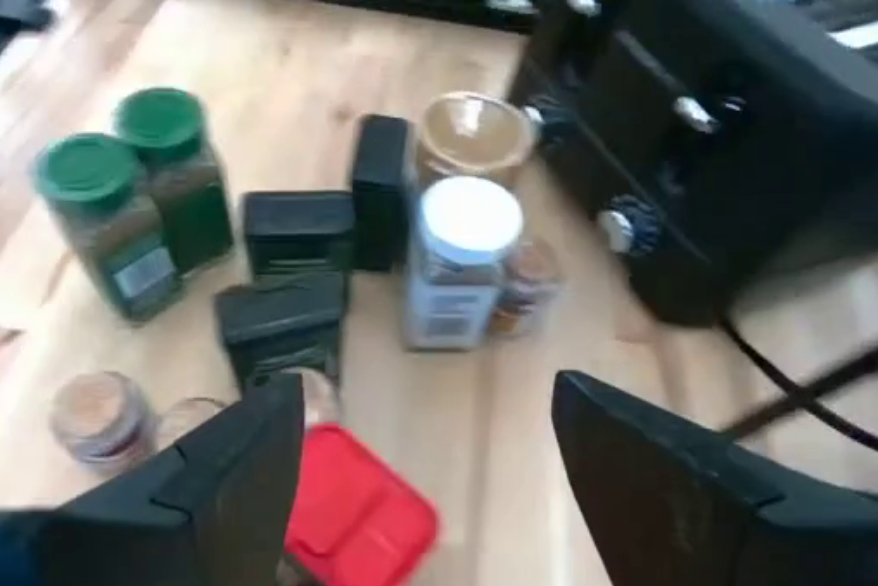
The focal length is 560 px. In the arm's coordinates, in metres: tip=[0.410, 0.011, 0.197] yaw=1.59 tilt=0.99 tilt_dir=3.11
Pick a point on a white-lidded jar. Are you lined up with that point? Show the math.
White-lidded jar: pixel (462, 260)
Going straight down, the gripper lands at: (383, 551)
Offset right in the image: about 0.035 m
Offset up in the image: about 0.122 m
Image right, in the arm's axes = (cos(yaw), sin(yaw)) = (cos(1.59), sin(1.59)) = (-0.019, 1.000)
Image up, in the arm's axes = (-sin(yaw), cos(yaw)) = (-1.000, -0.019)
Move = offset right * image right + offset up * image up = 0.035 * (-0.019, 1.000) + 0.122 * (-1.000, -0.019) = (-0.123, 0.033) m
Target = tip + move = (0.410, 0.011) + (-0.123, 0.033) = (0.287, 0.044) m
Length of the move = sqrt((-0.123)^2 + 0.033^2) = 0.127 m
Lined up (within 0.02 m)? 0.127 >= 0.02, so no
